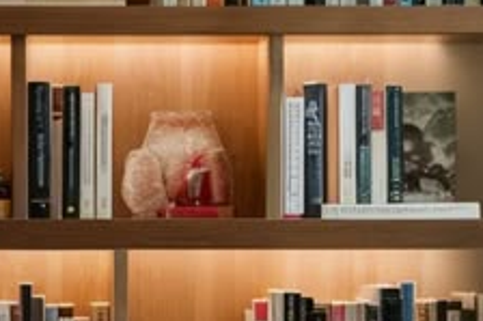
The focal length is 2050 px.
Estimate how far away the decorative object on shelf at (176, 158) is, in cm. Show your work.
Opposite edges: (122, 168), (229, 168)
Actual span ≈ 21.4 cm
Span in the image = 229 − 122 = 107 px
Distance = focal length × actual span / span in the image = 2050 × 21.4 / 107 = 410.0 cm
